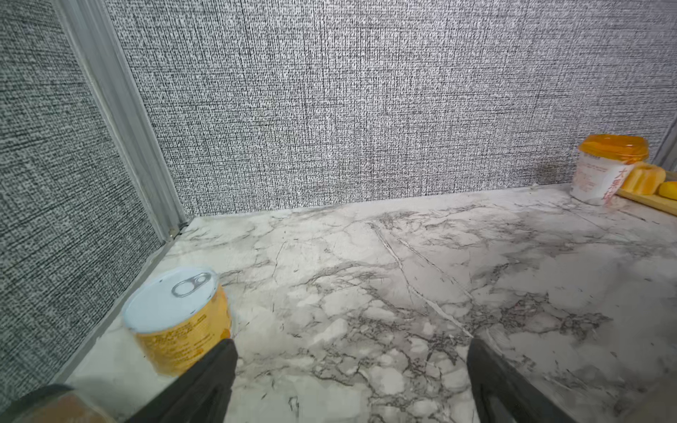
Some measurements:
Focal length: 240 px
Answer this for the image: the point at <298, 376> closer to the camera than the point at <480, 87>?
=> Yes
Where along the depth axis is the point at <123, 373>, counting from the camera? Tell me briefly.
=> Roughly 9 inches from the viewpoint.
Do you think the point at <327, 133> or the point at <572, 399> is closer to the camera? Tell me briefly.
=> The point at <572, 399> sits closer.
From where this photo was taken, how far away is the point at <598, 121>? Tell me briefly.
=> Depth: 22 inches.
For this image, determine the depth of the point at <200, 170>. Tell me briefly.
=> 18 inches.
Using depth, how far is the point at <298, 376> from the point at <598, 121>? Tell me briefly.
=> Just about 31 inches.
